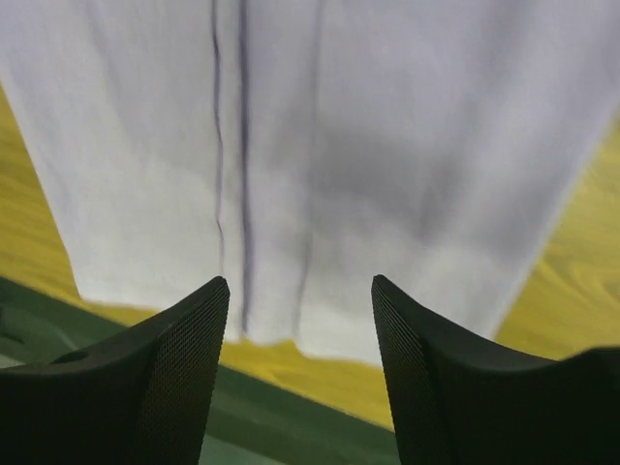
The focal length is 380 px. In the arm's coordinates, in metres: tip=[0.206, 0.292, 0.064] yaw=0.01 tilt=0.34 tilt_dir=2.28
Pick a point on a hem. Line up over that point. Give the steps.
Hem: at (339, 339)
Where the gripper would land: (320, 226)
Offset right in the image: about 0.011 m
Offset up in the image: about -0.081 m
Image right, in the arm's axes = (cos(yaw), sin(yaw)) = (cos(0.01), sin(0.01)) = (1.000, 0.010)
Image up, in the arm's axes = (-sin(yaw), cos(yaw)) = (-0.010, 1.000)
Move = offset right * image right + offset up * image up = 0.011 * (1.000, 0.010) + (-0.081) * (-0.010, 1.000) = (0.012, -0.081) m
New position = tip + move = (0.206, 0.292) + (0.012, -0.081) = (0.218, 0.211) m
Length of the move = sqrt(0.012^2 + (-0.081)^2) = 0.082 m
Lined up before moving (within 0.02 m)? 0.082 >= 0.02, so no
